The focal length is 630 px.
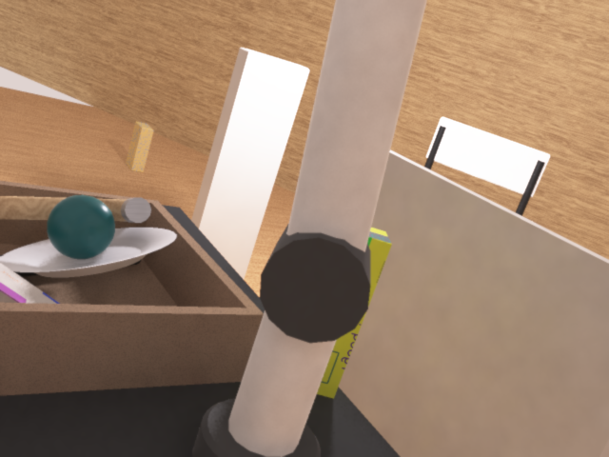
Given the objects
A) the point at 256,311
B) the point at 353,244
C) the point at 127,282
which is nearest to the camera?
the point at 353,244

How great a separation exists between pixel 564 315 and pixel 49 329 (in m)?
0.548

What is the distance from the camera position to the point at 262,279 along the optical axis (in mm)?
421

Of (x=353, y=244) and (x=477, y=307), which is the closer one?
(x=353, y=244)

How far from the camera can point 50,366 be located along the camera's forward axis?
19.92 inches

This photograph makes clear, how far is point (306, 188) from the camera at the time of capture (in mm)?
424

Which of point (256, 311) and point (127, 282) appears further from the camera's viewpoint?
point (127, 282)

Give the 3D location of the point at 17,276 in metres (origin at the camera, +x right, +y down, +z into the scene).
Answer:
(-0.248, 0.041, 0.546)

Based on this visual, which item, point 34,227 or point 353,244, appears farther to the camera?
point 34,227

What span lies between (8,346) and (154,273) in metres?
0.310

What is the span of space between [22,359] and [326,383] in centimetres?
29.0

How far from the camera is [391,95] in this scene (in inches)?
15.86

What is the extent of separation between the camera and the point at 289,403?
0.458 m

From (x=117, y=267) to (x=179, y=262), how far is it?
12.2 cm

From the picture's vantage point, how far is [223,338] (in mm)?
588

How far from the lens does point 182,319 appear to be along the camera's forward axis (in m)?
0.555

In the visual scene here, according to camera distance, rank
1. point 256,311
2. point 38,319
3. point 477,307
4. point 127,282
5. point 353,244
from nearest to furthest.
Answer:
1. point 353,244
2. point 38,319
3. point 256,311
4. point 127,282
5. point 477,307

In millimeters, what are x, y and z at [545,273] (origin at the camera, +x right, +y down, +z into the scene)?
(286, 54, 750)

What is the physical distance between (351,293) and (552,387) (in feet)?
1.389

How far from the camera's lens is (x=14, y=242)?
0.742 meters

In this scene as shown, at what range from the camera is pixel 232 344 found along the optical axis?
1.959ft

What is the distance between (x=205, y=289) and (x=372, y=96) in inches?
13.76

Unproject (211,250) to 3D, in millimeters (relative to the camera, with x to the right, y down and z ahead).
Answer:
(-137, 33, 936)
